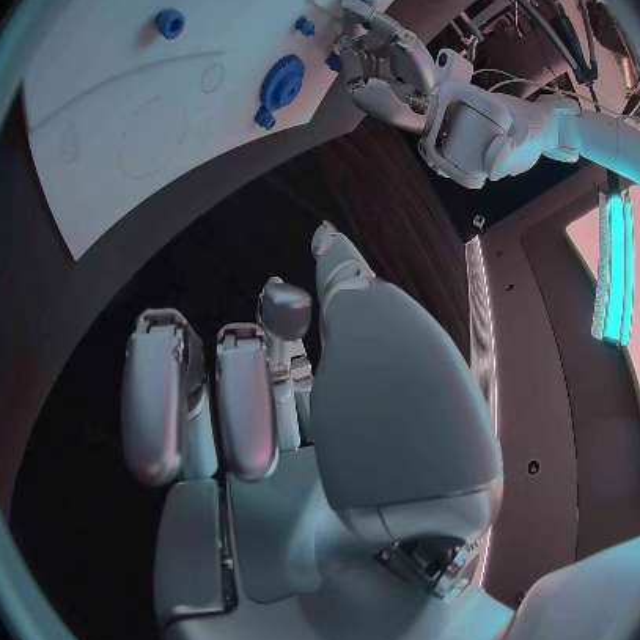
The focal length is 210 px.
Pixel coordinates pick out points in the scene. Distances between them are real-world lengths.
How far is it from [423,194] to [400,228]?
1.028m

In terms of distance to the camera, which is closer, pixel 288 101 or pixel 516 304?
pixel 288 101

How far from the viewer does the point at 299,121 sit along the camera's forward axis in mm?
318

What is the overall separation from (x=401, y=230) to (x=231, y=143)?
1.403 metres

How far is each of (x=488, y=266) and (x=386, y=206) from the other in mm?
1970

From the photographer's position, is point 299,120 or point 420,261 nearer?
point 299,120

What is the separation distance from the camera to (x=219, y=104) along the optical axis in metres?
0.151

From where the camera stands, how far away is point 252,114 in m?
0.203

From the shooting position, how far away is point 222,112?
0.163 meters

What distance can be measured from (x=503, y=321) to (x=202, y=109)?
2425mm

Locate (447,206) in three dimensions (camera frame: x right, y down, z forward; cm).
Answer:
(185.1, -134.3, 258.9)

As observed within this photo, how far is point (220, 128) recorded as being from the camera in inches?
7.09

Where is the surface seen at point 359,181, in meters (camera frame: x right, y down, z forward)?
(0.232, -0.678, 1.173)

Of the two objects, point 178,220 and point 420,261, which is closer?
point 178,220

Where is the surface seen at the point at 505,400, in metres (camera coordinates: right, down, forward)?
(1.462, 0.516, 1.232)

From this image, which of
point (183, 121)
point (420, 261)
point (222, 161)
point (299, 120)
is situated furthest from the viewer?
point (420, 261)

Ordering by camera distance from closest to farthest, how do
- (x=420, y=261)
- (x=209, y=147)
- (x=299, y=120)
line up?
(x=209, y=147) < (x=299, y=120) < (x=420, y=261)

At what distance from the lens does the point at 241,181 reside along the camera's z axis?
1.085 feet

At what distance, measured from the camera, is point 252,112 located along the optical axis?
0.200 meters

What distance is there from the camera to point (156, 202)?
0.182 metres

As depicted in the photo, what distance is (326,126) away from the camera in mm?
449

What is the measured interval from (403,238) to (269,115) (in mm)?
1366

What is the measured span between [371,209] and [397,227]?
279mm
